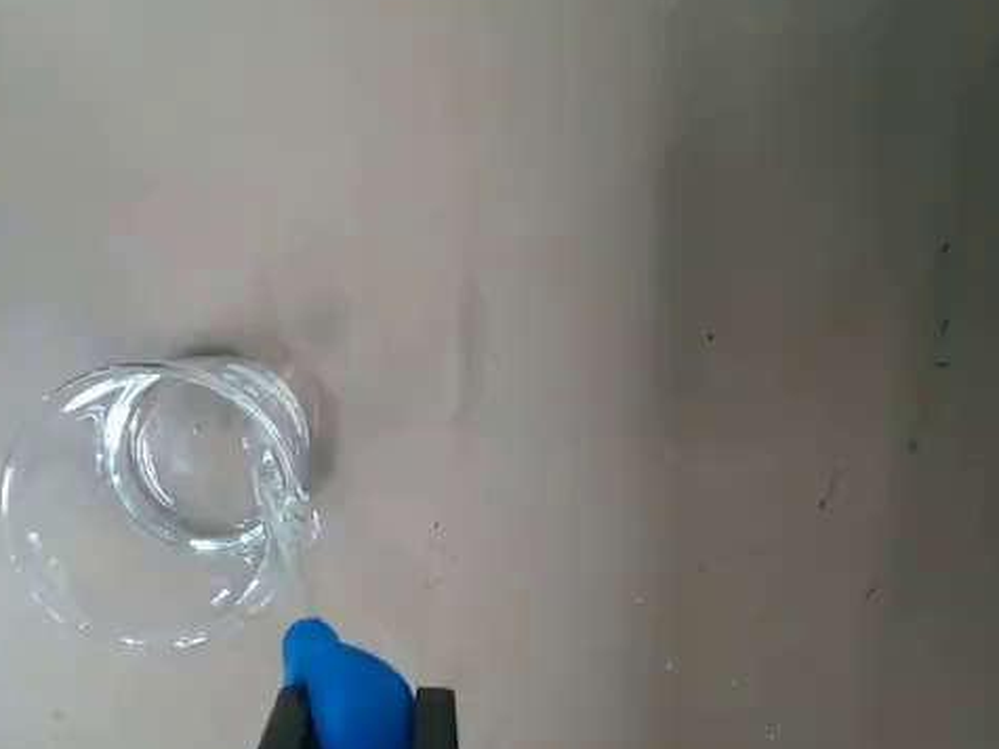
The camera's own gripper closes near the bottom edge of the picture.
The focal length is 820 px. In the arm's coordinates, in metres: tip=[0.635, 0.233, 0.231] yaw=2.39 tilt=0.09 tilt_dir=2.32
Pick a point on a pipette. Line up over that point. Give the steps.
Pipette: pixel (345, 741)
Going straight down, the gripper lands at: (370, 726)
Error right in the picture ≈ -0.005 m
Error up in the picture ≈ 0.007 m
Picture right, in the arm's axes = (cos(yaw), sin(yaw)) = (cos(2.39), sin(2.39)) = (-0.731, 0.683)
Picture up, in the arm's axes = (-sin(yaw), cos(yaw)) = (-0.683, -0.731)
Move = error right * picture right + error up * picture up = -0.005 * (-0.731, 0.683) + 0.007 * (-0.683, -0.731) = (-0.001, -0.009) m
New position = tip + move = (0.635, 0.233) + (-0.001, -0.009) = (0.634, 0.224) m
Distance to move = sqrt((-0.001)^2 + (-0.009)^2) = 0.009 m
Lined up to begin with (within 0.02 m)? 0.009 < 0.02, so yes
